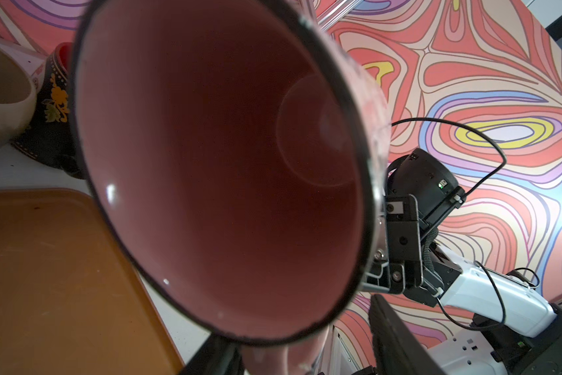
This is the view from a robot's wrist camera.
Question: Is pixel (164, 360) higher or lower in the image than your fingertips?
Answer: Lower

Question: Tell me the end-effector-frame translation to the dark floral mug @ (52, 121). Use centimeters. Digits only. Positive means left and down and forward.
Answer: (28.2, -3.5, 18.8)

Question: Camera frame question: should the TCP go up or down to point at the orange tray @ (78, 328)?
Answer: down

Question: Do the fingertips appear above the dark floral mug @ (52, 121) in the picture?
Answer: No

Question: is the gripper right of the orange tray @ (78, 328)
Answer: Yes

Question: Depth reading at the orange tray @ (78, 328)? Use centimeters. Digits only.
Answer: 21.6

